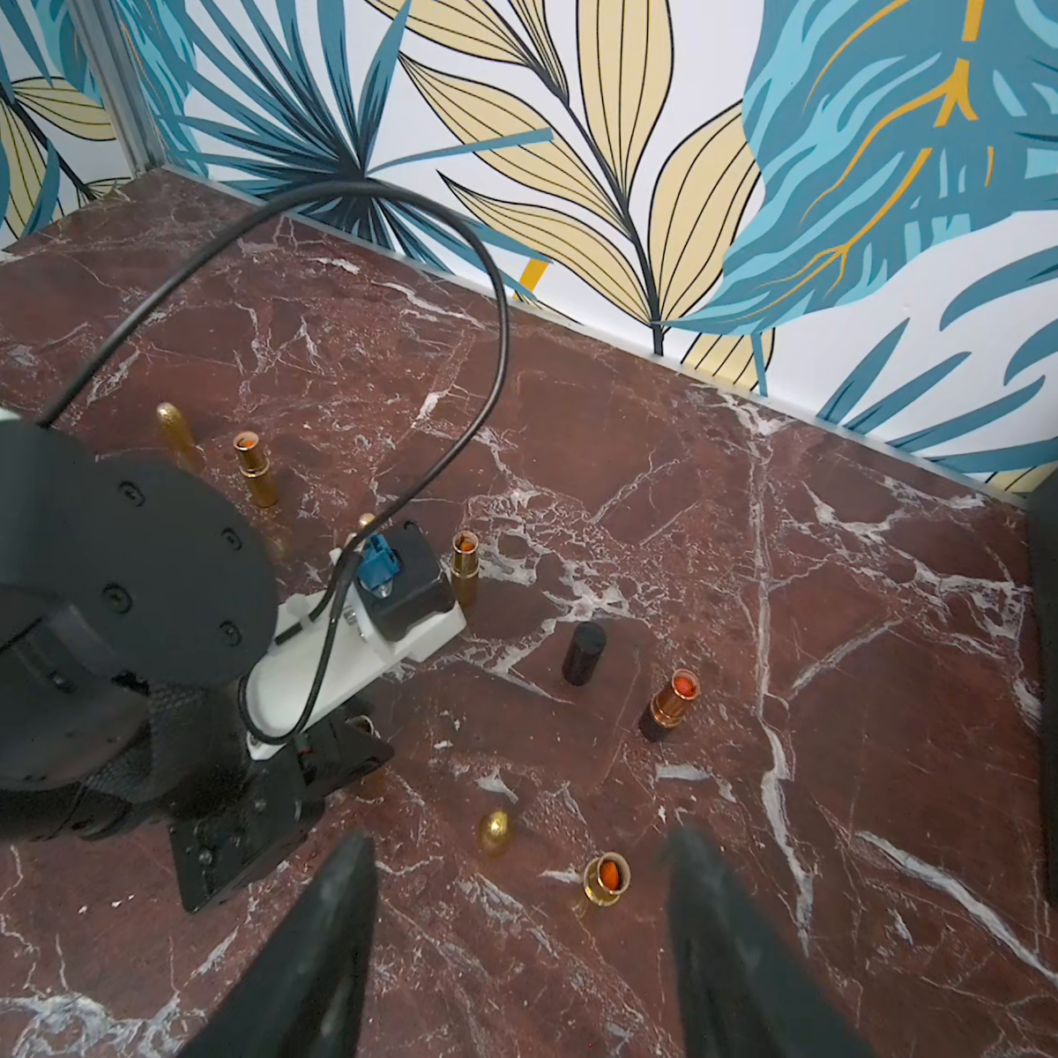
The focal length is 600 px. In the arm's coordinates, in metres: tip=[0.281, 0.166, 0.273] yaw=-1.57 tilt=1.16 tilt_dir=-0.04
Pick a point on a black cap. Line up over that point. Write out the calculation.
Black cap: at (588, 644)
Spot straight below the gripper: (463, 987)
Gap right in the image ≈ 0.062 m
Gap up in the image ≈ 0.154 m
Image right, in the arm's axes = (cos(yaw), sin(yaw)) = (cos(-1.57), sin(-1.57)) = (0.001, -1.000)
Image up, in the arm's axes = (-sin(yaw), cos(yaw)) = (1.000, 0.001)
Move = gap right · image right + gap up · image up = 0.062 · (0.001, -1.000) + 0.154 · (1.000, 0.001) = (0.154, -0.062) m
Target = tip + move = (0.281, 0.166) + (0.154, -0.062) = (0.435, 0.104) m
Length of the move = √(0.154² + (-0.062)²) = 0.166 m
Lined up already (within 0.02 m)? 0.166 ≥ 0.02, so no
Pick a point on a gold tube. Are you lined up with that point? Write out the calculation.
Gold tube: at (253, 457)
Spot straight below the gripper: (463, 987)
Gap right in the image ≈ -0.165 m
Gap up in the image ≈ 0.268 m
Image right, in the arm's axes = (cos(yaw), sin(yaw)) = (cos(-1.57), sin(-1.57)) = (0.001, -1.000)
Image up, in the arm's axes = (-sin(yaw), cos(yaw)) = (1.000, 0.001)
Move = gap right · image right + gap up · image up = -0.165 · (0.001, -1.000) + 0.268 · (1.000, 0.001) = (0.268, 0.165) m
Target = tip + move = (0.281, 0.166) + (0.268, 0.165) = (0.549, 0.331) m
Length of the move = √(0.268² + 0.165²) = 0.315 m
Lined up (within 0.02 m)? 0.315 ≥ 0.02, so no
